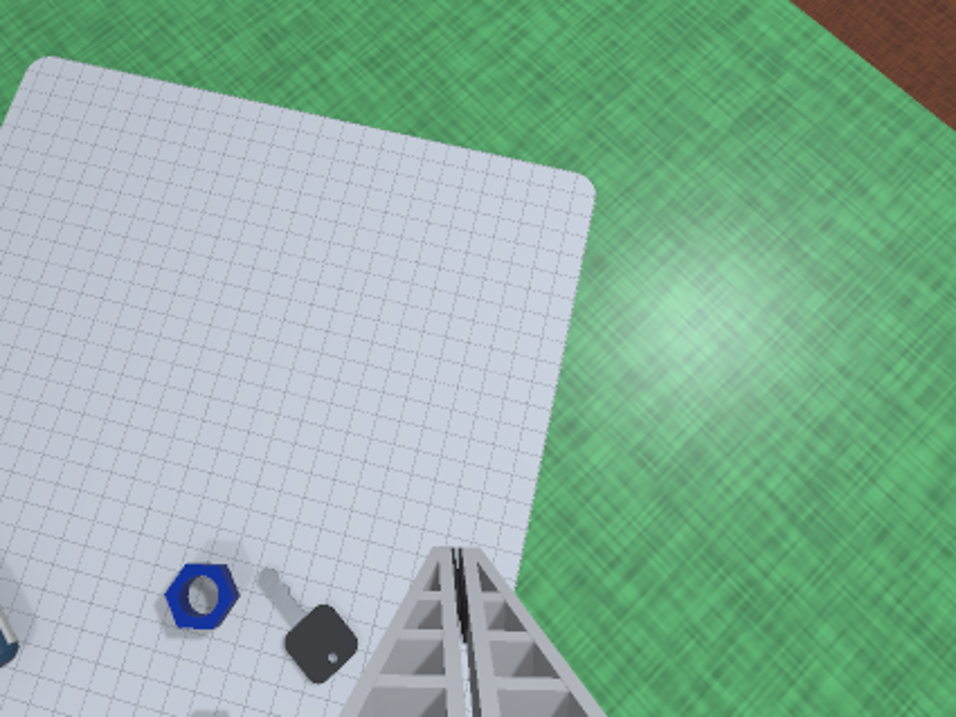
Along the gripper's pointing direction, how far is the fingertip plane from the nut at x=181, y=596?
A) 115 millimeters B) 293 millimeters C) 184 millimeters D) 467 millimeters
Answer: A
Operator check: the nut at x=181, y=596 left or right of TCP?
A) left B) right
Answer: A
Do I correct left or right to get aligned with the key at x=311, y=632?
A) left B) right
Answer: A
How should the jaws travel relative to themselves to get to point x=657, y=686?
A) left 93 millimeters, then up 124 millimeters, then forward 111 millimeters B) right 93 millimeters, then down 124 millimeters, then forward 111 millimeters C) left 93 millimeters, then down 124 millimeters, then forward 111 millimeters D) right 93 millimeters, then up 124 millimeters, then forward 111 millimeters
Answer: B
What's the forward offset of the key at x=311, y=632 from the fingertips along the tool axis?
A) 207 millimeters B) 64 millimeters C) 115 millimeters D) 36 millimeters
Answer: C
